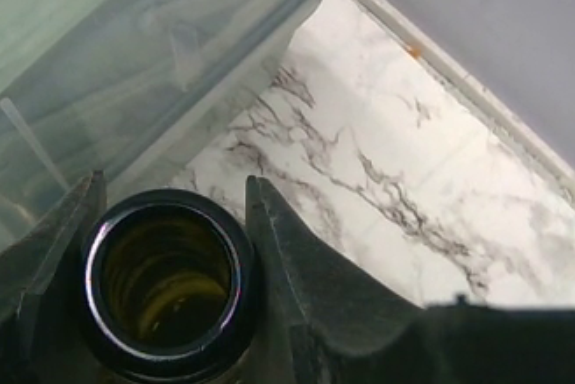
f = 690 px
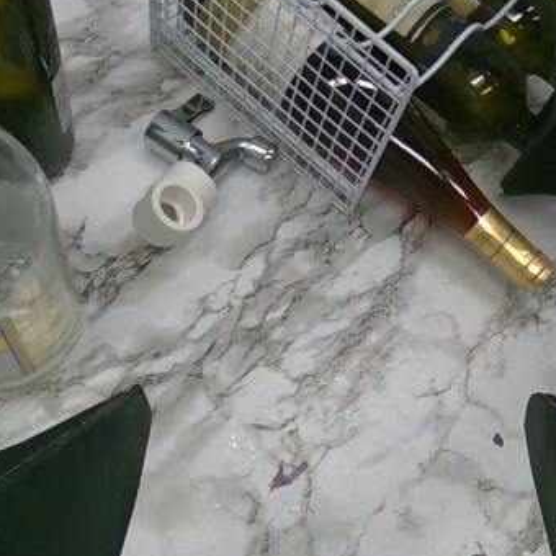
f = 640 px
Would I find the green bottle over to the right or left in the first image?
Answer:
left
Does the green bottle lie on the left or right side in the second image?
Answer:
right
